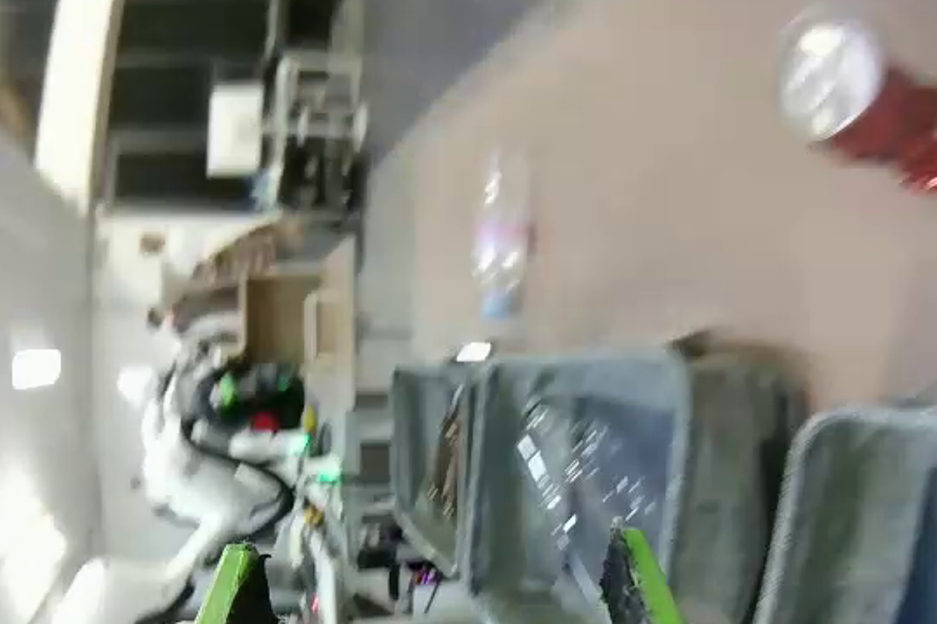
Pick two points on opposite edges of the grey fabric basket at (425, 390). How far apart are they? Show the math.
Real size ≈ 23.1 cm
Opposite edges: (417, 548), (436, 368)
Apparent size = √((436 - 417)² + (548 - 368)²) = 181 px
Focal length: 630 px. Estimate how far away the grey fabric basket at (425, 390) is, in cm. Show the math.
Distance = focal length × real size / apparent size = 630 × 23.1 / 181 = 80.4 cm
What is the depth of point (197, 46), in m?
4.648
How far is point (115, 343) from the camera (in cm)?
499.5
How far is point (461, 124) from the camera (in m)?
0.811
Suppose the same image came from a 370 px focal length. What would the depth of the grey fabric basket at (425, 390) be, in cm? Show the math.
Distance = focal length × real size / apparent size = 370 × 23.1 / 181 = 47.2 cm
